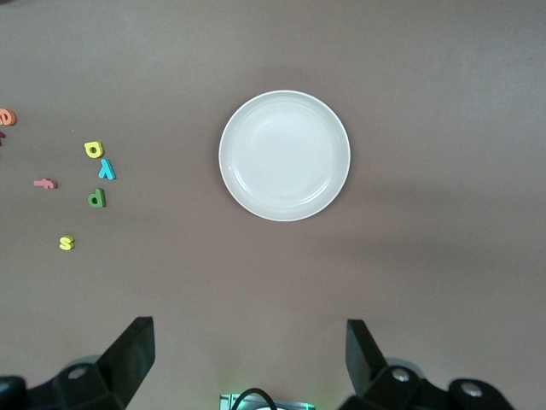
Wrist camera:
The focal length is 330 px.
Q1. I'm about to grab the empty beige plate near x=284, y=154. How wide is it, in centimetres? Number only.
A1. 20.0

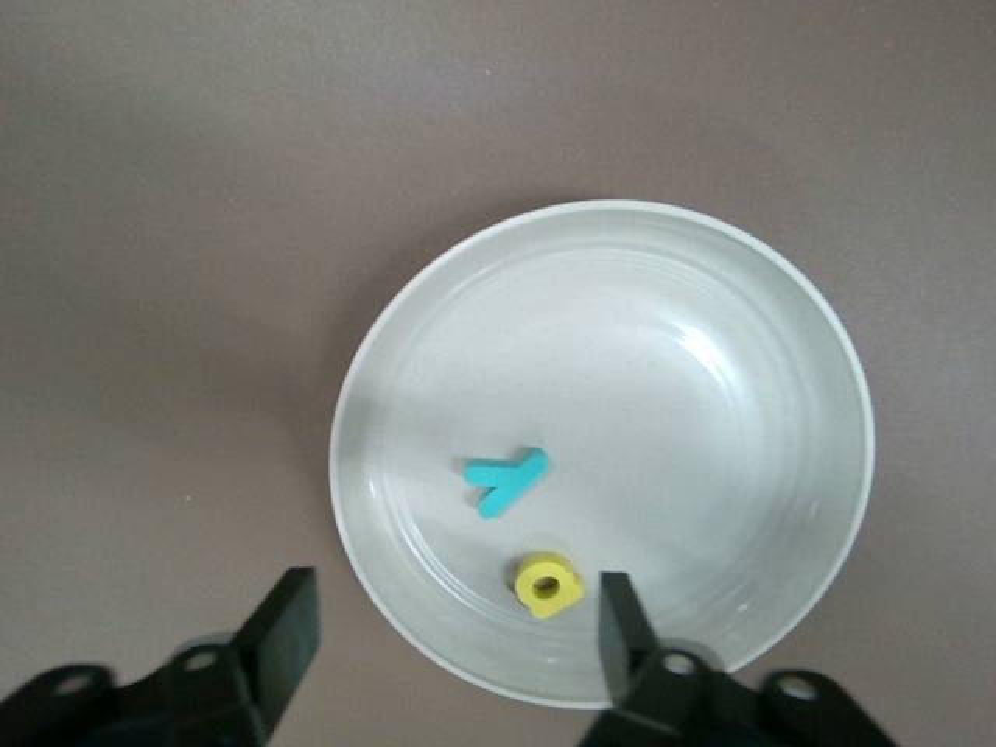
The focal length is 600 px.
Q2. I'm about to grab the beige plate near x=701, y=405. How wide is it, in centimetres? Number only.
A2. 19.6

